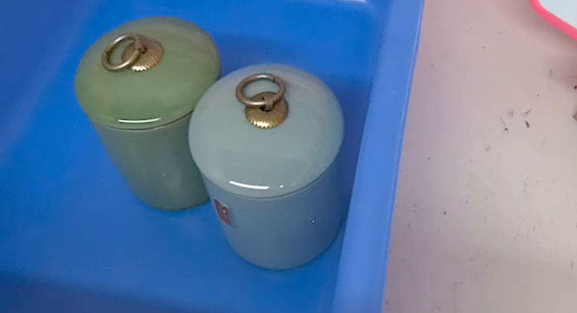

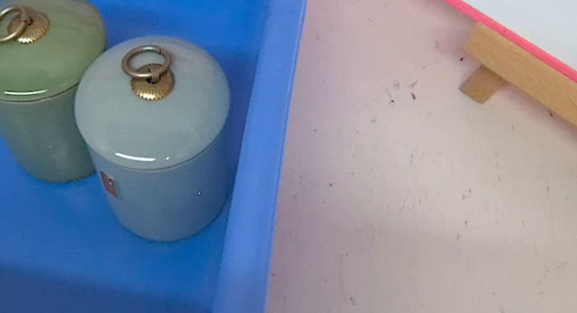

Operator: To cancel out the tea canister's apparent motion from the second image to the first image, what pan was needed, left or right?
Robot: Right
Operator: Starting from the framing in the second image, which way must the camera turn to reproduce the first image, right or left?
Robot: Left
